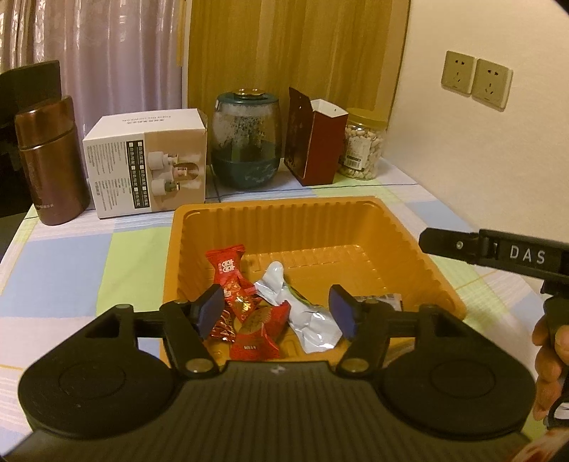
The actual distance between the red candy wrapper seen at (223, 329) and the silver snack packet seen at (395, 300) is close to 18 centimeters.
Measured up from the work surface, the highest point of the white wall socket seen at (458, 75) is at 33 centimeters.
